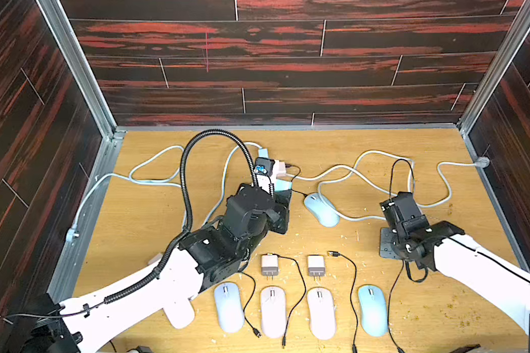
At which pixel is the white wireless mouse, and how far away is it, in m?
(180, 313), 0.843 m
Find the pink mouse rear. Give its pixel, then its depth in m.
(321, 306), 0.843 m
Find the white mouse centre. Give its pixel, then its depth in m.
(228, 295), 0.848 m
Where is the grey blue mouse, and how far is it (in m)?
(374, 316), 0.834 m
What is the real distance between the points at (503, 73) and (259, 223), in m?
0.91
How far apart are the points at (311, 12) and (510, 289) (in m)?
0.73
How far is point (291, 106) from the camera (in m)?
1.19
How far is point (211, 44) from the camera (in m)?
1.00
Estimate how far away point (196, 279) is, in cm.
52.5
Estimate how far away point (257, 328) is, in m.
0.83
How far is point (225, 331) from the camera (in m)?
0.82
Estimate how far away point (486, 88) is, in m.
1.11
